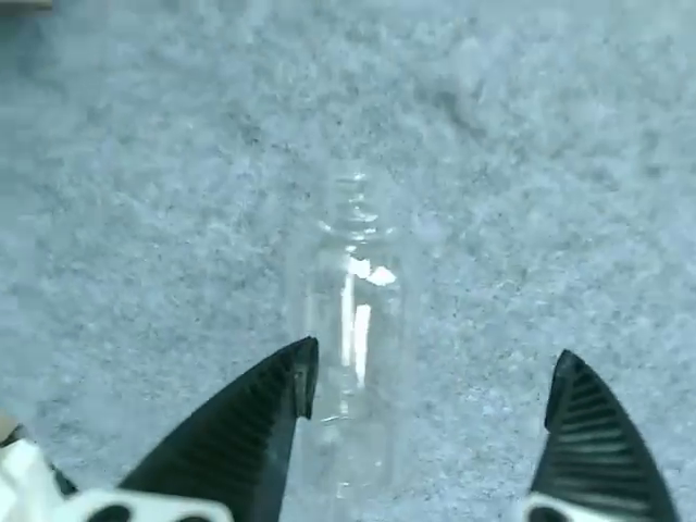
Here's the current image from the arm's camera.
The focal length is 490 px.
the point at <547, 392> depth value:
192 millimetres
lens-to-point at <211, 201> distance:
164 millimetres
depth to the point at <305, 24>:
141 millimetres
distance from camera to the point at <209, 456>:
86 millimetres
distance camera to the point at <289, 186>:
161 millimetres
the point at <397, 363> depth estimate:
188 millimetres
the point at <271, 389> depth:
105 millimetres
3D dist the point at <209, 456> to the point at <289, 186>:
95 millimetres
